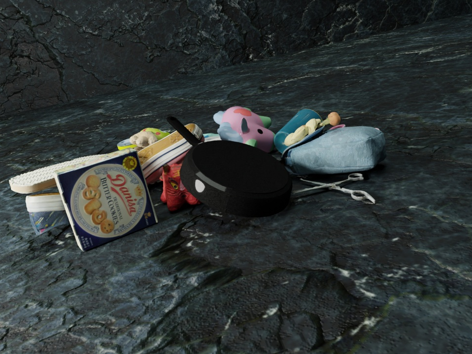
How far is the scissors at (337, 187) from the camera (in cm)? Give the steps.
Edges: (293, 192), (375, 201)
True size parallel to the image plane ≈ 14.8 cm
Size in pixels = √((375 − 293)² + (201 − 192)²) = 82 px
Focal length ≈ 450 px
Distance from the camera = focal length × true size / size in pixels = 450 × 14.8 / 82 = 81.2 cm
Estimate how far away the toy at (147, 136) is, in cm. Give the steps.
Edges: (136, 147), (166, 131)
True size parallel to the image plane ≈ 8.5 cm
Size in pixels = √((166 − 136)² + (147 − 131)²) = 34 px
Distance from the camera = focal length × true size / size in pixels = 450 × 8.5 / 34 = 112.5 cm
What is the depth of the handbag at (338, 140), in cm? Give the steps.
Edges: (274, 142), (384, 138)
True size parallel to the image plane ≈ 21.5 cm
Size in pixels = √((384 − 274)² + (142 − 138)²) = 110 px
Distance from the camera = focal length × true size / size in pixels = 450 × 21.5 / 110 = 88.0 cm
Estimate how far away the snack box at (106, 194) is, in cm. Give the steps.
Edges: (66, 213), (147, 187)
True size parallel to the image plane ≈ 15.2 cm
Size in pixels = √((147 − 66)² + (213 − 187)²) = 85 px
Distance from the camera = focal length × true size / size in pixels = 450 × 15.2 / 85 = 80.5 cm
